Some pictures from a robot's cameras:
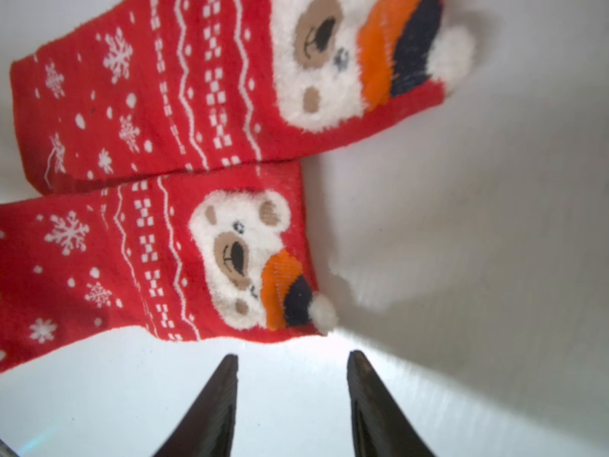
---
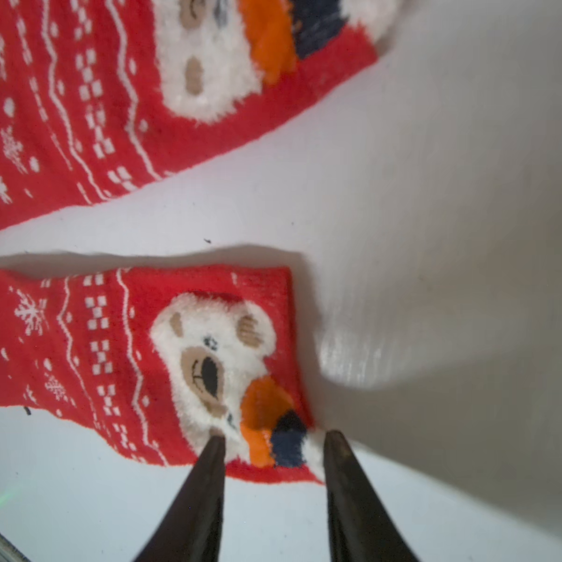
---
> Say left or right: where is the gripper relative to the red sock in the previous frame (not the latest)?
right
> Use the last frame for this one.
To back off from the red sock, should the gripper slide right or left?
right
